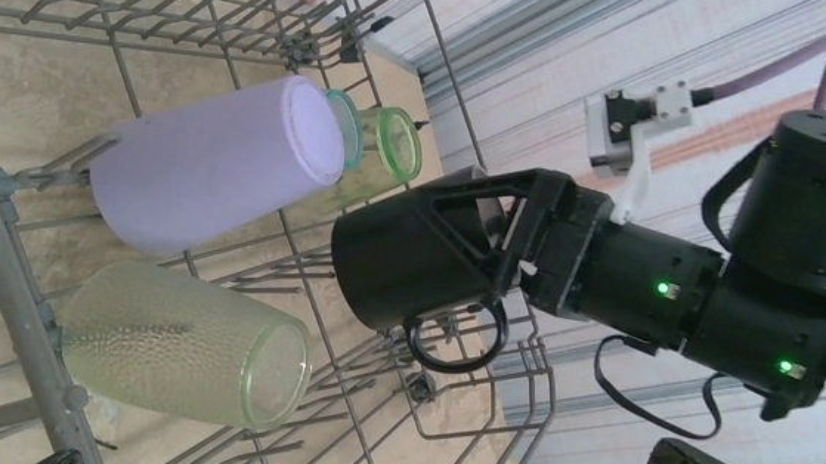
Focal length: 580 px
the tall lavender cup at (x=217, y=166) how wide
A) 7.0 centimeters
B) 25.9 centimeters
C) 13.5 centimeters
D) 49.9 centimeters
A
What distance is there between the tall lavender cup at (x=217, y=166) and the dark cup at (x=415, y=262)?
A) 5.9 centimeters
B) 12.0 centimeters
B
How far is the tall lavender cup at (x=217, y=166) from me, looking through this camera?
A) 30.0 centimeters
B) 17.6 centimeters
A
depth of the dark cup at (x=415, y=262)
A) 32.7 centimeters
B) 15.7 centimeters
A
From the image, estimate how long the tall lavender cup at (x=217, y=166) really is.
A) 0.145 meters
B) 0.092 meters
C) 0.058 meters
A
